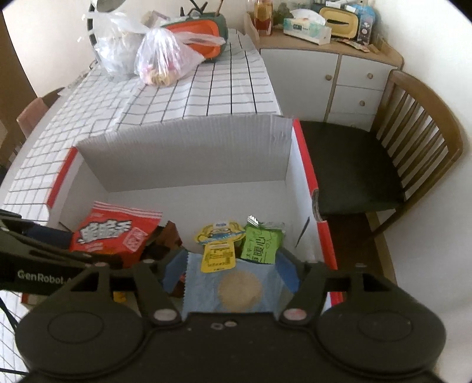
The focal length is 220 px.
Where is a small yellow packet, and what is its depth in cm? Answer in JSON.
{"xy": [218, 254], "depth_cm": 17.6}
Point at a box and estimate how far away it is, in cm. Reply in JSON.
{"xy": [203, 171], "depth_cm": 27.9}
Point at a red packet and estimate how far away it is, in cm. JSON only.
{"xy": [112, 229], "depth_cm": 19.0}
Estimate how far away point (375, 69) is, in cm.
58.4
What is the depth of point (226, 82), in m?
0.47
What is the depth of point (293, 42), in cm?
59.0
